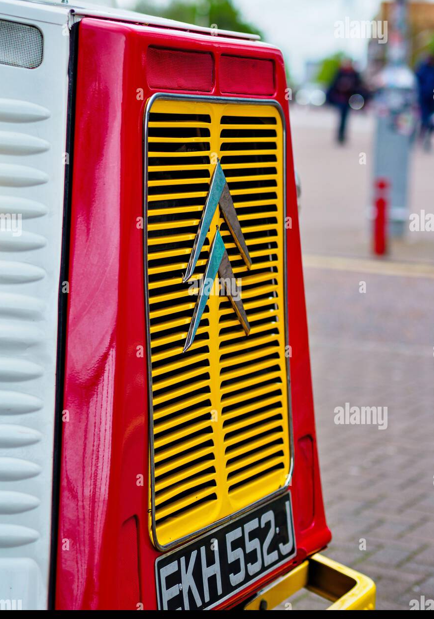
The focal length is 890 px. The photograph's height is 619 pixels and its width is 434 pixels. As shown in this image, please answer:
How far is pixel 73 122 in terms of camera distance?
2.04 meters

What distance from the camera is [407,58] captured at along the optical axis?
1220 cm

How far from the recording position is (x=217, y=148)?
7.70ft

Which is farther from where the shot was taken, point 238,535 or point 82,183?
point 238,535

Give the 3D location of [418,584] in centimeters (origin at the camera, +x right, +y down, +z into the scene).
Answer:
(85, 116, 377)

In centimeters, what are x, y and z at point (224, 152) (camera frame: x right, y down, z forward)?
(2, -42, 238)

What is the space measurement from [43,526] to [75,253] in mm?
634

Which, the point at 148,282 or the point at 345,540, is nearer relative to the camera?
the point at 148,282

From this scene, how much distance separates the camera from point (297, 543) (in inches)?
109

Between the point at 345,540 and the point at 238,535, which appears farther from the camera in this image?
the point at 345,540

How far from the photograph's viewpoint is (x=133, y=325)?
84.1 inches

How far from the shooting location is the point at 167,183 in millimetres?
2205

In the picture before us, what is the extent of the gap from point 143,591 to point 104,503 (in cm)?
29

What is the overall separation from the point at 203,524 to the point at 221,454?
0.65ft

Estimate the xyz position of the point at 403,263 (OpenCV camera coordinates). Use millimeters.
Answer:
(2179, -539, 10459)

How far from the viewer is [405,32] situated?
1179 centimetres

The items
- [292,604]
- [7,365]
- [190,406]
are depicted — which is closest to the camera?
[7,365]

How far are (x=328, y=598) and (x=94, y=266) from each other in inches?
57.5

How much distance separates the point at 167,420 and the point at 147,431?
0.32 ft

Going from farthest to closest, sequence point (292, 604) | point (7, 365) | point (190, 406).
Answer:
point (292, 604)
point (190, 406)
point (7, 365)

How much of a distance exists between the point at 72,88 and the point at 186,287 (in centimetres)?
58

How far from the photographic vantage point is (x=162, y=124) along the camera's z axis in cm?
218
